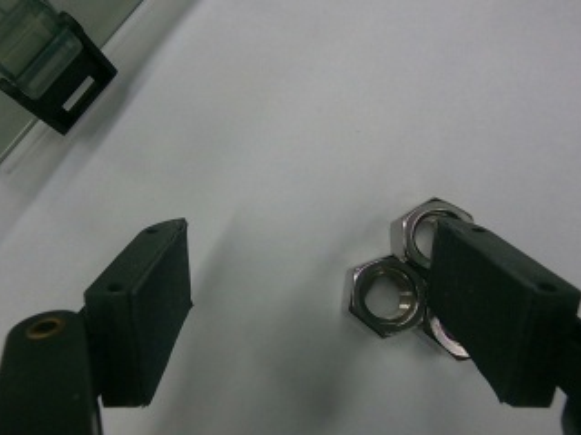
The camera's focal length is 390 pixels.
> What's the range from the camera to point (x=162, y=396)? Roughly is fine.
About 11 centimeters
> If I'm looking through this camera, how far away is point (x=262, y=401)? Roughly is fine.
About 11 centimeters
> depth of point (x=282, y=405)
Roughly is fine.
About 11 centimeters
> How far away from the viewer does point (x=78, y=44) sit? Roughly is fine.
About 10 centimeters
> Give me the direct distance from point (x=262, y=401) to point (x=236, y=62). Roughly is fine.
About 11 centimeters
